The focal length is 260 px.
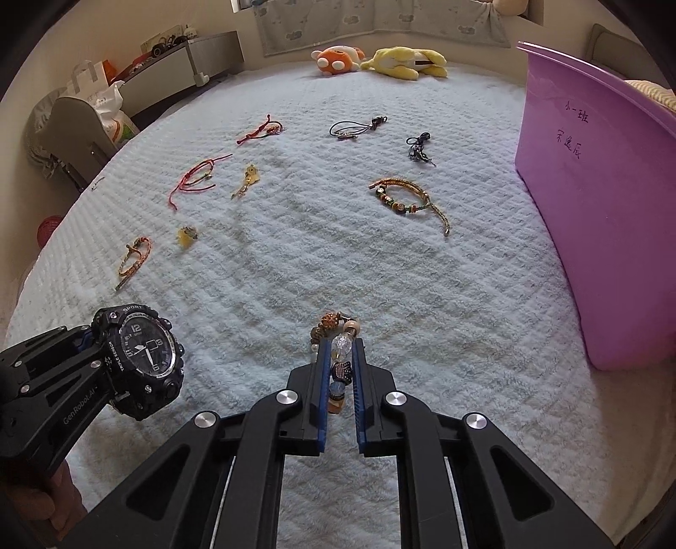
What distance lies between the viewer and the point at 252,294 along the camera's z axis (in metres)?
0.192

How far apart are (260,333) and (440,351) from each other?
122 millimetres

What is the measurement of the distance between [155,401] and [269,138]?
0.373 m

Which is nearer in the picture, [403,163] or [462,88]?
[403,163]

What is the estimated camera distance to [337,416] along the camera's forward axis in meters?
0.142

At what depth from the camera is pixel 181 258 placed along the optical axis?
22.2cm

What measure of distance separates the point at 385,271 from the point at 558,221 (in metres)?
0.188

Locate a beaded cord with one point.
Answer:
(405, 200)

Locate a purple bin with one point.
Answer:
(592, 202)

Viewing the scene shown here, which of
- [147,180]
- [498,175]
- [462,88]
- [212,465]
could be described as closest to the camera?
[212,465]

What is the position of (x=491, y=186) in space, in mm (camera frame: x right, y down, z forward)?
(176, -118, 247)

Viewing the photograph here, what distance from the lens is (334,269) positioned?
0.199 m

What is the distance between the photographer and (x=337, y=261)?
202 millimetres

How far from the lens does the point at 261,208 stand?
246 millimetres

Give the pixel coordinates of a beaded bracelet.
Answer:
[338, 350]

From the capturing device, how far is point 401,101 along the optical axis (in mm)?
407

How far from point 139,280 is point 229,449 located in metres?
0.243

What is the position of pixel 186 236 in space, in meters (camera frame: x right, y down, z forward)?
(-0.156, -0.053, 0.227)

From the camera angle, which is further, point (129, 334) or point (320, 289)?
point (320, 289)

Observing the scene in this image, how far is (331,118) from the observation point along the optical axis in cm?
36.9
